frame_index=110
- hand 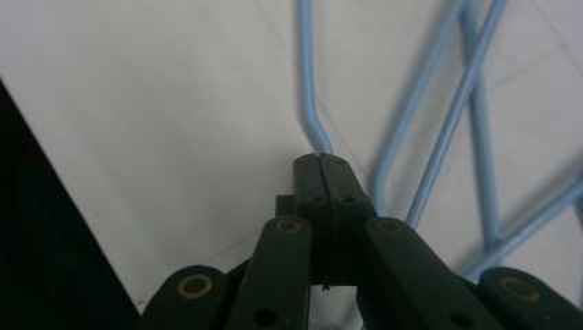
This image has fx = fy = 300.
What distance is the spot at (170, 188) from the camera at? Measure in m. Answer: 0.123 metres
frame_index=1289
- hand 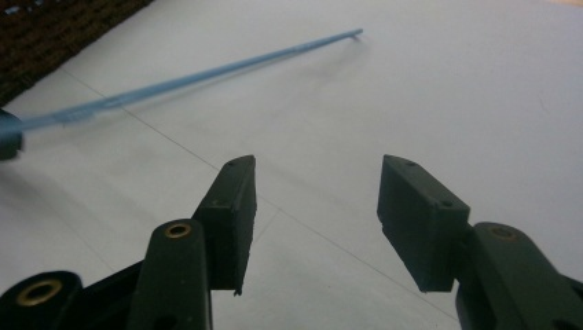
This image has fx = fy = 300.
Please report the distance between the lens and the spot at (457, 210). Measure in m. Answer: 0.070 metres
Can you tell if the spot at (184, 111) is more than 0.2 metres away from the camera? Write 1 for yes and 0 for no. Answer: 1
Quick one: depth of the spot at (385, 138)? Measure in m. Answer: 0.217 metres
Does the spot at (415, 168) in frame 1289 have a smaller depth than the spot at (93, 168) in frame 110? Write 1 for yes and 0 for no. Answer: 1
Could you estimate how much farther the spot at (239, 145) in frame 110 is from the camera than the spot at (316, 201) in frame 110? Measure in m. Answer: 0.044 metres
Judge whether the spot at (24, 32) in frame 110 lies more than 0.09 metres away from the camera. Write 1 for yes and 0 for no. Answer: 1
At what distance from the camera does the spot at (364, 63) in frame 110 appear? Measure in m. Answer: 0.120 metres
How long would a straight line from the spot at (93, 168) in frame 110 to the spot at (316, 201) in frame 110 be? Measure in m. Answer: 0.101 metres
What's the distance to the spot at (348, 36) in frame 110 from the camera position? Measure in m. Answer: 0.120 metres
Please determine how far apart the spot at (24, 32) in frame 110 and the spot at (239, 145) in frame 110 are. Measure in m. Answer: 0.106 metres
